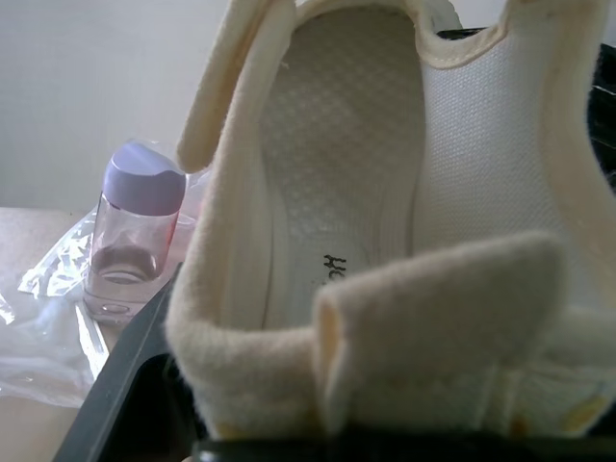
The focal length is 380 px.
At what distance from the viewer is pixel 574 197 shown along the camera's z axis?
6.3 centimetres

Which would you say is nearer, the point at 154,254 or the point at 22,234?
the point at 154,254

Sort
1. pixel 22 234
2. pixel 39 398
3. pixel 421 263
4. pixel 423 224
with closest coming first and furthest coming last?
pixel 421 263, pixel 423 224, pixel 39 398, pixel 22 234

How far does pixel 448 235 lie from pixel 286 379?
0.052 meters

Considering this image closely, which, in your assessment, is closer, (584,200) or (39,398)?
(584,200)

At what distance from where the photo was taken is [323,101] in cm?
11.0

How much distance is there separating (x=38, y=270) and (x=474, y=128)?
1.169ft

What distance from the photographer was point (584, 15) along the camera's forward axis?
0.197ft

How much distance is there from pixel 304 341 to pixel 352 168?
0.071 metres

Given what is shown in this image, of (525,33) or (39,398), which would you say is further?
(39,398)

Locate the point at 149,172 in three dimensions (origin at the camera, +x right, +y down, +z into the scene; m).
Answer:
(-0.104, -0.038, 0.245)

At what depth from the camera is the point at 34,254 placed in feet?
1.098

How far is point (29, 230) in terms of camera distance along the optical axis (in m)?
0.368

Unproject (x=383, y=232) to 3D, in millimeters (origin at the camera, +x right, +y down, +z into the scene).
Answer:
(21, 0, 107)

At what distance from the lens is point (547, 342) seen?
0.169 ft

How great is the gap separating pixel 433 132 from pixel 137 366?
0.268 ft

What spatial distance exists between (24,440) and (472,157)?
287 millimetres

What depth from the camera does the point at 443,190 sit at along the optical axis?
88 millimetres

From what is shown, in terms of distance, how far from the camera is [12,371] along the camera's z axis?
0.241 m

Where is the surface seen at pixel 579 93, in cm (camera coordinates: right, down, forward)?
(4.5, -2.3, 6.3)

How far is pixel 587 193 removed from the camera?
0.202 ft

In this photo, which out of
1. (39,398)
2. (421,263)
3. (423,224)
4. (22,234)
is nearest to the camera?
(421,263)

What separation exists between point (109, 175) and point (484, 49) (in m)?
0.233
